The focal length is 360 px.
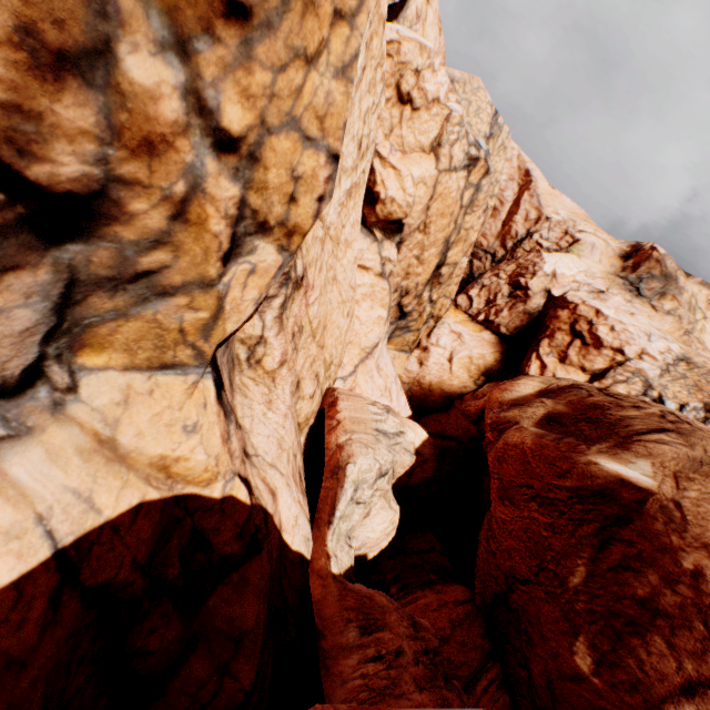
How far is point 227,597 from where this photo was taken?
8.45 metres

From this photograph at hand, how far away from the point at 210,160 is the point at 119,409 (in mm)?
5124

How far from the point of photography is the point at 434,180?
73.8 feet

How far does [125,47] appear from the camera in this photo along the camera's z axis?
396 cm

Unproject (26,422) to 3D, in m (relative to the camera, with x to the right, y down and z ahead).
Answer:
(-5.79, 1.18, 6.25)

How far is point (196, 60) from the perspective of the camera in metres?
4.54

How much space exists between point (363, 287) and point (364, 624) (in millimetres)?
16859

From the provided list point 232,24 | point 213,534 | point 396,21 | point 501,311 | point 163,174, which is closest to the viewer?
point 232,24

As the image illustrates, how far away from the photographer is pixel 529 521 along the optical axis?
13.3 m

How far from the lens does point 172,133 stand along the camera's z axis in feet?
16.1

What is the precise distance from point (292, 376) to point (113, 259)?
28.3 feet

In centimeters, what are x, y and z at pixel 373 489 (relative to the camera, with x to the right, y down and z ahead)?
(77, 565, 1488)

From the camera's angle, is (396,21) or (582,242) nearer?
(396,21)

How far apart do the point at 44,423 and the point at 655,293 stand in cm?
4677

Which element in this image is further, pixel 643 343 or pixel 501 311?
pixel 501 311

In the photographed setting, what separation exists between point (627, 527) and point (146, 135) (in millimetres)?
15150

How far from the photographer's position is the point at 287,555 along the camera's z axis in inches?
430

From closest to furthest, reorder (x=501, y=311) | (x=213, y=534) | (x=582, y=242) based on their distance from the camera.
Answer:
(x=213, y=534)
(x=501, y=311)
(x=582, y=242)

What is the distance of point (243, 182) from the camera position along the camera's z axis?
6250mm

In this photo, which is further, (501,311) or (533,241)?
(533,241)

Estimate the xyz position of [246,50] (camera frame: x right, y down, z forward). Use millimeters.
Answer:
(-1484, -4178, 4871)

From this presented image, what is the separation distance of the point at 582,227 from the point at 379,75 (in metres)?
34.4

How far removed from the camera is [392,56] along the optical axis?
17703 mm
